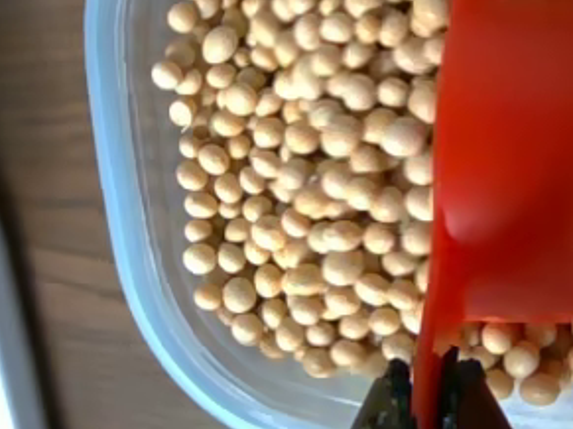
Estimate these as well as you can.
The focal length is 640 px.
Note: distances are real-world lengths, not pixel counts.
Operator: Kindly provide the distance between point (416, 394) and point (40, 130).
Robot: 21.0 cm.
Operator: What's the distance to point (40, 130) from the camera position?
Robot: 25.8 cm.
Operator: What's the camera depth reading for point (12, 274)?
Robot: 28.8 cm.
